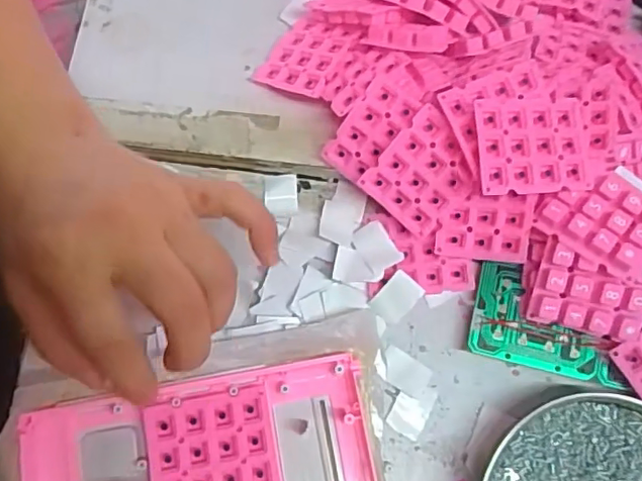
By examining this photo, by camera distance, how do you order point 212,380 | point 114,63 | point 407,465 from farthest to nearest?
point 114,63
point 407,465
point 212,380

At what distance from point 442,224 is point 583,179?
0.077 m

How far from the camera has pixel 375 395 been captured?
1.001ft

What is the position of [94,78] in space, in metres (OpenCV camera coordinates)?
(-0.139, -0.100, 0.357)

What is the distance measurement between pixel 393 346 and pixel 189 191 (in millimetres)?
151

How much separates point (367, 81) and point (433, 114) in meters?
0.046

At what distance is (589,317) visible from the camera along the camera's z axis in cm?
31.1

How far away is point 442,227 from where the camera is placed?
330mm

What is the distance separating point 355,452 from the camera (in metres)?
0.291

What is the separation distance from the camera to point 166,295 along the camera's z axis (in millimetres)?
234

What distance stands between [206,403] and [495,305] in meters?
0.169

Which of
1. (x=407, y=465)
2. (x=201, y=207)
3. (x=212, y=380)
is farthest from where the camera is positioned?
(x=407, y=465)

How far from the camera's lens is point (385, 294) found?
1.102 feet

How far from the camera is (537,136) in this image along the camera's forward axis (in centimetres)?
30.6

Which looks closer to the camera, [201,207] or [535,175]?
[201,207]

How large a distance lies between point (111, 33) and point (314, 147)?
15.2 cm

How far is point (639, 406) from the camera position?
0.312 m

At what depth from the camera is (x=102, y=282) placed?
230 millimetres

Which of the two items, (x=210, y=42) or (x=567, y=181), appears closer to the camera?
(x=567, y=181)

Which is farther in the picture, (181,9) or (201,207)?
(181,9)

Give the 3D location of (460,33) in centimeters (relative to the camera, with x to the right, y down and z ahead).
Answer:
(8.2, -12.2, 34.2)

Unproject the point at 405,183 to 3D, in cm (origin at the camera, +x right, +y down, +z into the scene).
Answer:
(4.8, -3.2, 32.8)
